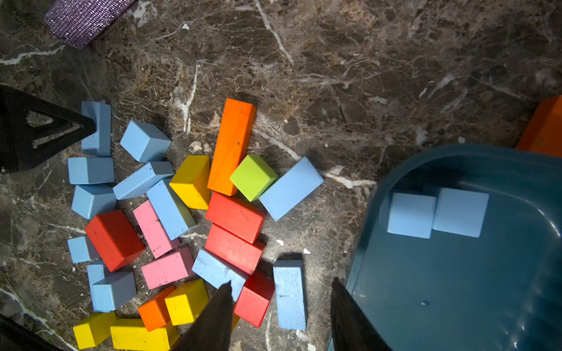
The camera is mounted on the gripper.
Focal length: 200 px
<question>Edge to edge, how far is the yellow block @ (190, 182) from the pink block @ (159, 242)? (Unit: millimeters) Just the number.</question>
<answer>39</answer>
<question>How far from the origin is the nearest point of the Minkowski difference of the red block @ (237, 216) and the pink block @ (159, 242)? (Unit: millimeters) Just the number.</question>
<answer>55</answer>
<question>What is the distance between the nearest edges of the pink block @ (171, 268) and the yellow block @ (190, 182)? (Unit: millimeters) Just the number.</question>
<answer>46</answer>
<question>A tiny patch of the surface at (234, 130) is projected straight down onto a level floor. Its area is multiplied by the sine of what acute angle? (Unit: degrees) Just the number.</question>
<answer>88</answer>
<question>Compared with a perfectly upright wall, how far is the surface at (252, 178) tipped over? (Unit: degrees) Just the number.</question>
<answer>89</answer>
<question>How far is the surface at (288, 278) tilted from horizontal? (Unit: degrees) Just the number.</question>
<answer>1</answer>
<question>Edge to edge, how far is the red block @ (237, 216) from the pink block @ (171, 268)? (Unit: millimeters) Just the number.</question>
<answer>50</answer>
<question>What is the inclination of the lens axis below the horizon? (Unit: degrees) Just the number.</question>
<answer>77</answer>
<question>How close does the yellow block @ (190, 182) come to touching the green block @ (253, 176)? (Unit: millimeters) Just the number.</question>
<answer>38</answer>
